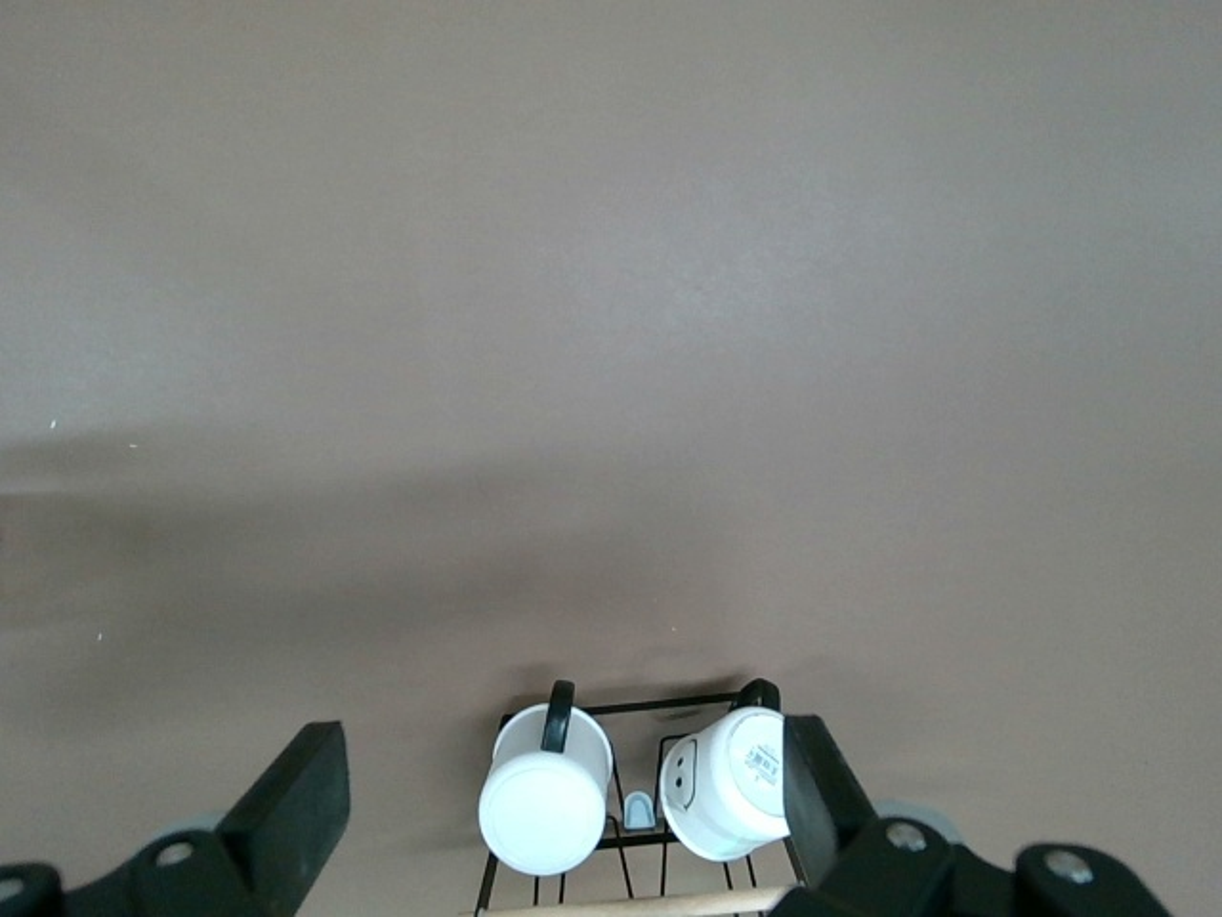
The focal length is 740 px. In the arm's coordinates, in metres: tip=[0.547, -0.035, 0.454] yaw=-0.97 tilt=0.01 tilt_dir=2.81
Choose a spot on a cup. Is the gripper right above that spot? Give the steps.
Cup: pixel (545, 788)
Spot straight below the gripper: (602, 467)
Error right in the picture ~ -0.039 m
Error up in the picture ~ -0.198 m
Picture right, in the arm's axes = (cos(yaw), sin(yaw)) = (cos(-0.97), sin(-0.97)) = (0.565, -0.825)
Picture up, in the arm's axes = (-sin(yaw), cos(yaw)) = (0.825, 0.565)
Move = error right * picture right + error up * picture up = -0.039 * (0.565, -0.825) + (-0.198) * (0.825, 0.565) = (-0.185, -0.080) m
Target = tip + move = (0.547, -0.035) + (-0.185, -0.080) = (0.362, -0.115) m
Length of the move = sqrt((-0.185)**2 + (-0.080)**2) = 0.202 m
Lined up (within 0.02 m)? 0.202 >= 0.02, so no
